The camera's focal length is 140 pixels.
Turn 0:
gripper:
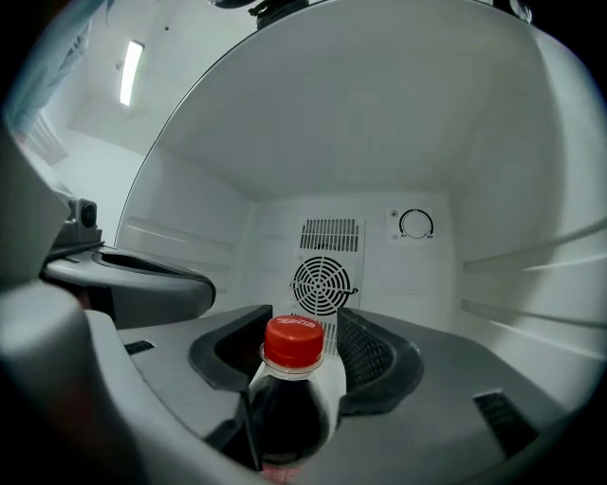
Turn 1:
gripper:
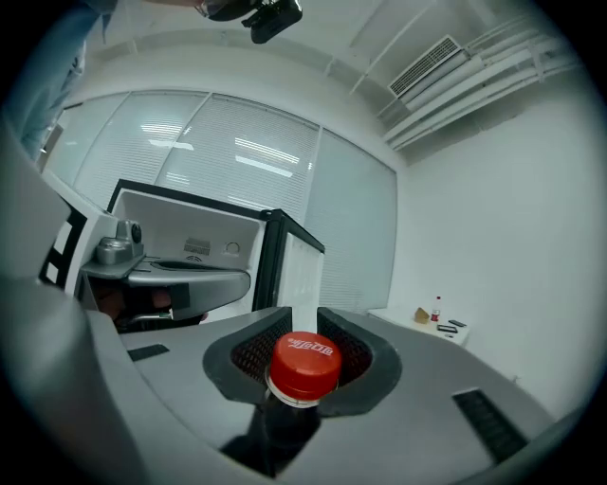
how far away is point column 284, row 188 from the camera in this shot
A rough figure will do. 1000 mm
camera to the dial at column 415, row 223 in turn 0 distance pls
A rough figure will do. 177 mm
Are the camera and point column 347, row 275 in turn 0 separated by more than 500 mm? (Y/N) N
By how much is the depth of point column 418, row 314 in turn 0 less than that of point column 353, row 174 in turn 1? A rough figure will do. 1102 mm
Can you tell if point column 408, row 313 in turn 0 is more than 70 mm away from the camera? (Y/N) Y
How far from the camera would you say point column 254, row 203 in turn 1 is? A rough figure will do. 917 mm
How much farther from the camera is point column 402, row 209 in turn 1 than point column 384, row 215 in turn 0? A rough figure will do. 1292 mm
